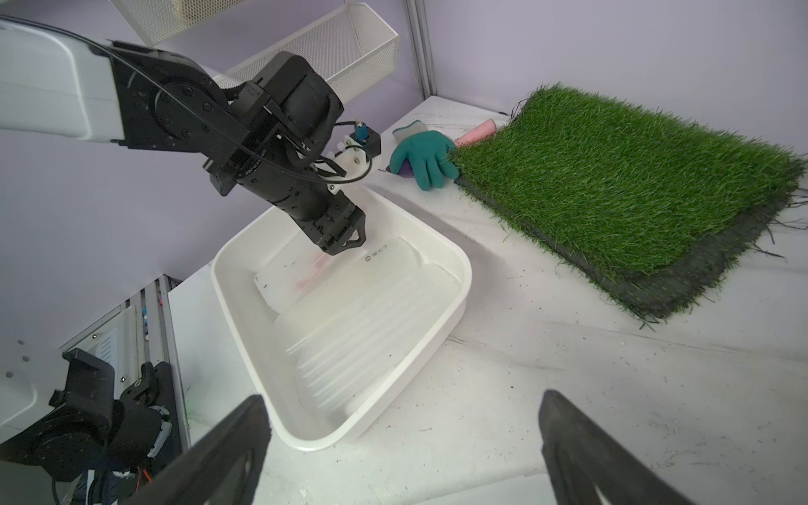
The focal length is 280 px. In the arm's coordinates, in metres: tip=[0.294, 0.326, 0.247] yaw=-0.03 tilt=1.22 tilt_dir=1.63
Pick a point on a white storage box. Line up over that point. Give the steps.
White storage box: at (341, 323)
Spot straight below the gripper: (461, 482)
Error right in the image ~ -0.137 m
Error up in the image ~ 0.159 m
Image right, in the arm's axes = (cos(yaw), sin(yaw)) = (cos(-0.03), sin(-0.03)) = (1.000, -0.030)
Image up, in the arm's axes = (-sin(yaw), cos(yaw)) = (0.030, 1.000)
Move = error right * image right + error up * image up = -0.137 * (1.000, -0.030) + 0.159 * (0.030, 1.000) = (-0.132, 0.163) m
Goal = tip + move = (0.294, 0.326) + (-0.132, 0.163) = (0.162, 0.489) m
Length of the move = sqrt((-0.132)**2 + 0.163**2) = 0.210 m
Already lined up (within 0.02 m)? 0.210 >= 0.02, so no
